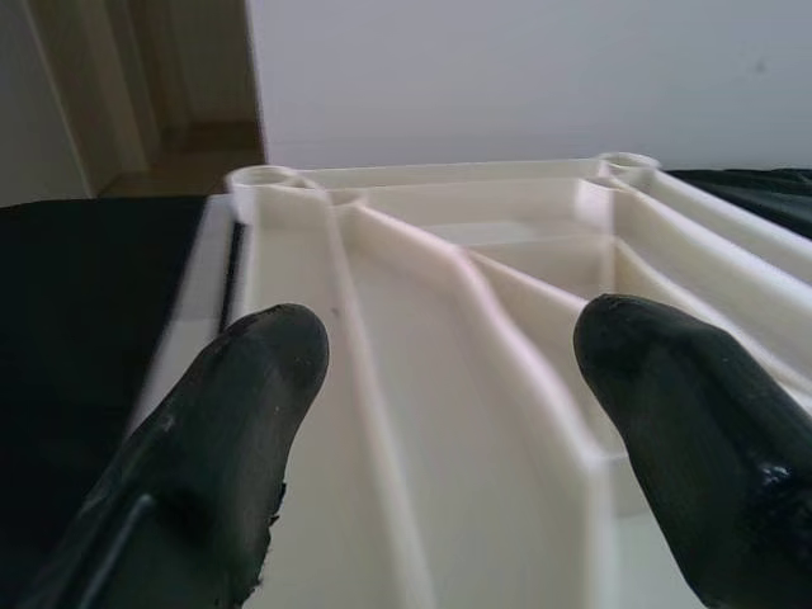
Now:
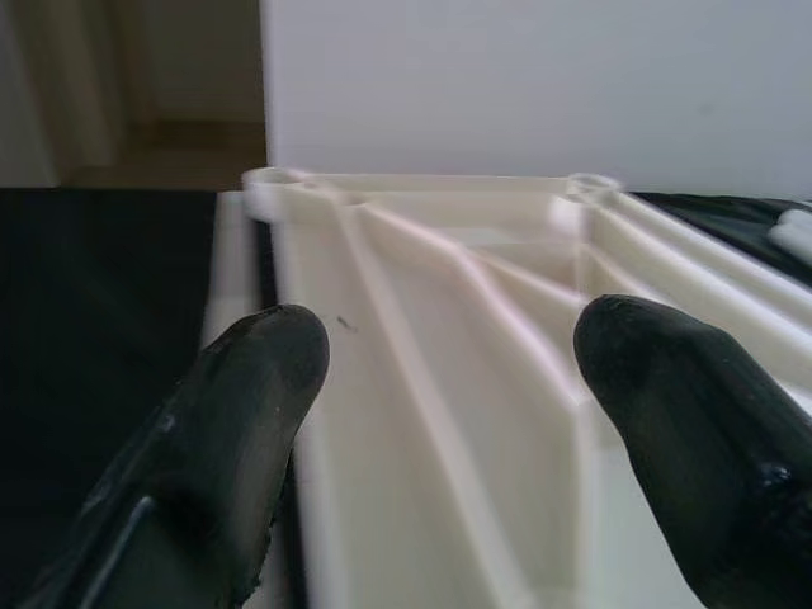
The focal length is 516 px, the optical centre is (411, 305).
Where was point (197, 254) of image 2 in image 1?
[167, 268]
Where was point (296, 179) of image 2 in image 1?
[283, 177]
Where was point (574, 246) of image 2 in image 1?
[600, 240]
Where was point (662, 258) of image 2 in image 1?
[709, 249]
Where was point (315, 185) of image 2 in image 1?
[303, 183]
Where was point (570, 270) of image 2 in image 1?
[594, 270]
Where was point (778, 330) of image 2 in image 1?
out of view
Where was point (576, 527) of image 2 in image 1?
out of view
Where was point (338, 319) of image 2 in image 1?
hidden
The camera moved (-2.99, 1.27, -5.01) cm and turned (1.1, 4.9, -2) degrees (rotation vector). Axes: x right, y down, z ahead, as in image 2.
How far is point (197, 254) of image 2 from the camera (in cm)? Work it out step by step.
Same point in image 1: (167, 268)
Lens distortion: small
With the camera's turn undone = (167, 268) rotated by (-1.1, -4.9, 2) degrees = (112, 267)
Shift in x = 112 - 197 = -85 px
Pixels from centre = 112 - 411 = -299 px
Depth = (focal length * move right - pixels from centre * move ahead) / shift = (516 * (-2.99) - (-299) * (-5.01)) / (-85) = (-1542.84 - 1497.99) / (-85) = -3040.83 / (-85) = 35.8 cm
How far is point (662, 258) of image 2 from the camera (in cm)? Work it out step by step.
Same point in image 1: (709, 249)
Lens distortion: small
With the camera's turn undone = (709, 249) rotated by (-1.1, -4.9, 2) degrees = (654, 270)
Shift in y = 270 - 258 = 12 px
Pixels from centre = 270 - 305 = -35 px
Depth = (focal length * move down - pixels from centre * move ahead) / shift = (516 * 1.27 - (-35) * (-5.01)) / 12 = (655.32 - 175.35) / 12 = 479.97 / 12 = 40.0 cm
